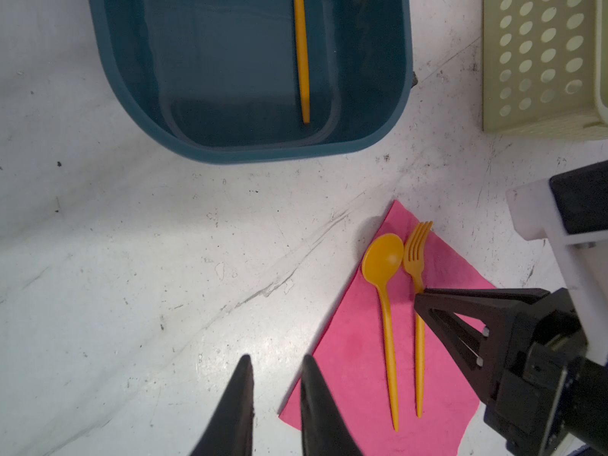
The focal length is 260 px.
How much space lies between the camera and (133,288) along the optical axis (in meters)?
0.164

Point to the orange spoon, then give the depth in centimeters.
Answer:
(383, 261), 22.7 centimeters

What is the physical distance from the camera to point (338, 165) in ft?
0.719

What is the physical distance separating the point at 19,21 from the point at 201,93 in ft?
0.345

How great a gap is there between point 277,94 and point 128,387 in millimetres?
223

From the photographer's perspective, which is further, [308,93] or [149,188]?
[308,93]

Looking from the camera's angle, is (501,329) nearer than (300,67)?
Yes

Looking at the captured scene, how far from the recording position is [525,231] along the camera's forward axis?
0.162 metres

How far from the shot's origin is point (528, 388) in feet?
0.478

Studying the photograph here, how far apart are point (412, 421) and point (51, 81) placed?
1.257 ft

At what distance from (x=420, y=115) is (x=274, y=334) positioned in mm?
225

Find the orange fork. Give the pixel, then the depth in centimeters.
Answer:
[416,257], 24.8 centimeters

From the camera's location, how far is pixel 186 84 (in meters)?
0.165

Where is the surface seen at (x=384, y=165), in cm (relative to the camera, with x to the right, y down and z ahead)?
(7.1, -5.2, 23.7)

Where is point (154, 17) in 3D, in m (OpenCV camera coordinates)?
(-0.096, -0.126, 0.154)

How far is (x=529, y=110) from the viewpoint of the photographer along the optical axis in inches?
9.37

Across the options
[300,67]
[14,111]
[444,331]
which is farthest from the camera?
[444,331]

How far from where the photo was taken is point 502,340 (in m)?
0.169

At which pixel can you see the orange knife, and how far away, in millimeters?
(302,59), 194 millimeters

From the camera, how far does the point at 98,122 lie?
0.492ft
